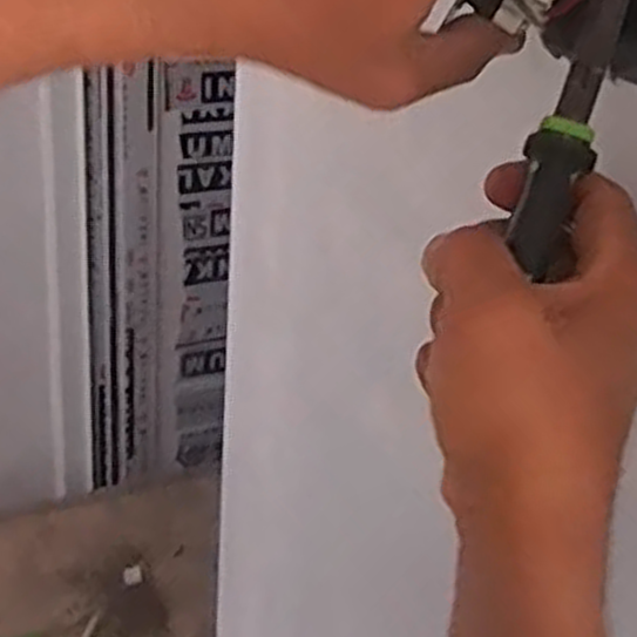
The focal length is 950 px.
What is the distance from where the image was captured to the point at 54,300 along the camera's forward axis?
140.6 cm

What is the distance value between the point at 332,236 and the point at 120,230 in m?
0.849

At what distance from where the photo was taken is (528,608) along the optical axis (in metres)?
0.275

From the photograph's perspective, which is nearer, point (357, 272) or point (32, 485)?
point (357, 272)

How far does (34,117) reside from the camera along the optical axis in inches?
52.47

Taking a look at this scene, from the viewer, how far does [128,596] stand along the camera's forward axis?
123.5 centimetres

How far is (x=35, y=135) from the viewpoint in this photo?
1352mm

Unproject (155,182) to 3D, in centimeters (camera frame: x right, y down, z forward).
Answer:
(-23.0, -19.2, 132.2)

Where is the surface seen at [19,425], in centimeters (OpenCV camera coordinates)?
(-47.4, 16.6, 153.3)

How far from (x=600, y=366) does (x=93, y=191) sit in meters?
1.147

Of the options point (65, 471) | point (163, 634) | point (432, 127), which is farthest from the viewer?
point (65, 471)

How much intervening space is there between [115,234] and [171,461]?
39.1cm

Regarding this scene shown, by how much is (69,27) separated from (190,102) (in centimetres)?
106.7

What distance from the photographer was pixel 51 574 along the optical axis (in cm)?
127.1

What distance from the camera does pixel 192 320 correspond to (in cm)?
147.4

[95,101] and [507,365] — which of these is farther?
[95,101]

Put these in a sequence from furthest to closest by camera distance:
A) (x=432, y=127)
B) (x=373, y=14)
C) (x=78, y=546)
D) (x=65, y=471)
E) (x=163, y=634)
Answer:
(x=65, y=471) → (x=78, y=546) → (x=163, y=634) → (x=432, y=127) → (x=373, y=14)

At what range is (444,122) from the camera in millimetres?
501

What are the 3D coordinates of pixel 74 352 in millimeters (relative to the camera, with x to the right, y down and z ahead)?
(-364, 48, 1432)

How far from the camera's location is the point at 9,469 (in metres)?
1.547

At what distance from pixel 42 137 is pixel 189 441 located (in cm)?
52.9

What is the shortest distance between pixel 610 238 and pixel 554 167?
3.0cm
